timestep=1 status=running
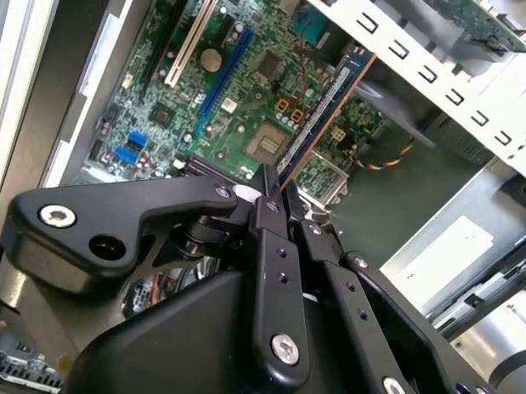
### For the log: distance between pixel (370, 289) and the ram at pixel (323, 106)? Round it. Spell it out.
Seven centimetres.

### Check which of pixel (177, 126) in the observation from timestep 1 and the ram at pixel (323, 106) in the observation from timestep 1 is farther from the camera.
Pixel (177, 126) in the observation from timestep 1.

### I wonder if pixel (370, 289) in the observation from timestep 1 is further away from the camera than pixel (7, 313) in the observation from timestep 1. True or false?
True.

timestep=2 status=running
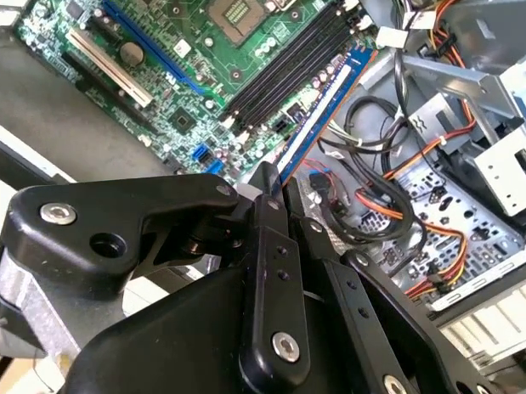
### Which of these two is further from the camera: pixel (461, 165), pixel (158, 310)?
Pixel (461, 165).

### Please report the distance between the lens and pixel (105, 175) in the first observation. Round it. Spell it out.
Thirty-eight centimetres.

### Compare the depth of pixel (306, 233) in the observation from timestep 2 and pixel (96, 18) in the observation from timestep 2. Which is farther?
Pixel (96, 18) in the observation from timestep 2.

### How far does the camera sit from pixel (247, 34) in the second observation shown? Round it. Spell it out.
Thirty-one centimetres.

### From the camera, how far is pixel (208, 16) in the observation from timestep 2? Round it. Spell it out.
Thirty centimetres.

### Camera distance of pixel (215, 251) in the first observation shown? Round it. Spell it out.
Eleven centimetres.

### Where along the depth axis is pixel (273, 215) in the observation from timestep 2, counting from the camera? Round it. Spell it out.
Eleven centimetres.

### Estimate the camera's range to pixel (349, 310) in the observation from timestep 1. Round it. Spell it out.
Eight centimetres.

